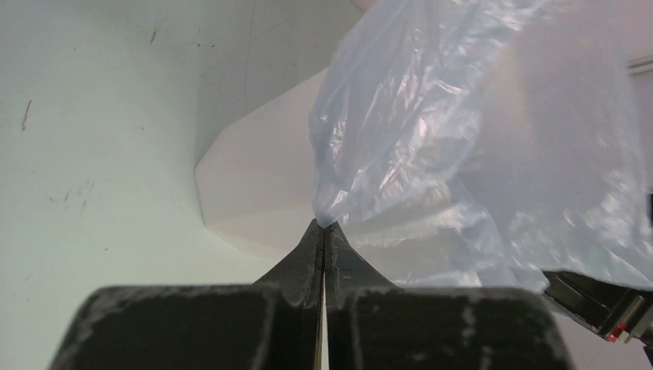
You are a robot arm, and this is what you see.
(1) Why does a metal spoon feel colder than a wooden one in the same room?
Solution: Metal conducts heat away from your hand faster than wood does.
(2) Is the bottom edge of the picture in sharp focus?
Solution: No, it's blurry
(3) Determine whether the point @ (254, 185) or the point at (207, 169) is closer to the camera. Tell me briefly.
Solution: The point @ (254, 185) is in front.
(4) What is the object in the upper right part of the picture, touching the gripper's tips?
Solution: A translucent plastic bag or sheet
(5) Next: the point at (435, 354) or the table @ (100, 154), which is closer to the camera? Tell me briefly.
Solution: The point at (435, 354), by the look of it.
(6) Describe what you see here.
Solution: A dark gripper points at crumpled, see-through plastic in front of a white object on a pale, scuffed surface.
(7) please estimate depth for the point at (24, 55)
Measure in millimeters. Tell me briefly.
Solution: About 264mm from the camera.
